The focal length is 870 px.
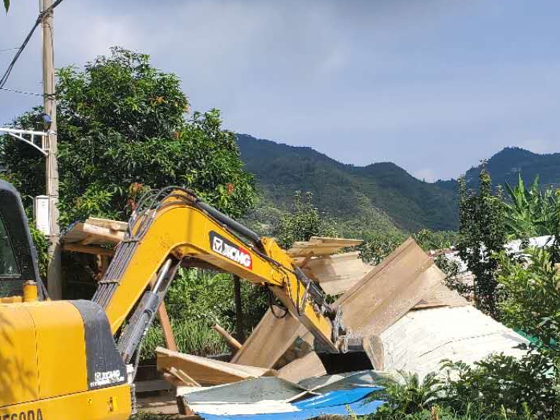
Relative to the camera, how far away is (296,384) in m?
10.0

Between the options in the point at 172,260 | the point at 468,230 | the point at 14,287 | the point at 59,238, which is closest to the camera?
the point at 14,287

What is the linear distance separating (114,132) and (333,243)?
29.1ft

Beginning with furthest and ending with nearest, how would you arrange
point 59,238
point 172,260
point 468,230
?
point 468,230, point 59,238, point 172,260

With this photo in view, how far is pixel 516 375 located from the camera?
684cm

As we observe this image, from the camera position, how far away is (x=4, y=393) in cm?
552

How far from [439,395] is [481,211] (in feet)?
34.3

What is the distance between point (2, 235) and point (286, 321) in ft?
19.8

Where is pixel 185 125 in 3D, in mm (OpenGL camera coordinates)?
(-2112, 1890, -20001)

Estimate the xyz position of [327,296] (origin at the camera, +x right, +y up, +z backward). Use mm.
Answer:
(667, -1221, -12176)

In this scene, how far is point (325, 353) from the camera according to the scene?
10593 millimetres

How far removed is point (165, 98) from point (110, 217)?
3044 millimetres

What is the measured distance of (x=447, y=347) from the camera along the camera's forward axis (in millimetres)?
9928

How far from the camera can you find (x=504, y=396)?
6.94 metres

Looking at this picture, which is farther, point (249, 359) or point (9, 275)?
point (249, 359)

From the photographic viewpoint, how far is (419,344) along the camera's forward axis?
10324 millimetres

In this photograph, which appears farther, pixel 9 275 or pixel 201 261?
pixel 201 261

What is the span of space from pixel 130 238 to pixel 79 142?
11991mm

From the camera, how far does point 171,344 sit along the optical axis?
1290 cm

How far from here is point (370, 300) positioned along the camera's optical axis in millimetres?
11607

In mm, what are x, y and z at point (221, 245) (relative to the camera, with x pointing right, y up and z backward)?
(-594, -366, -8934)

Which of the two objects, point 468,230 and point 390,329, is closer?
point 390,329

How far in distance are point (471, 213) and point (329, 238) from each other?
6.55 m
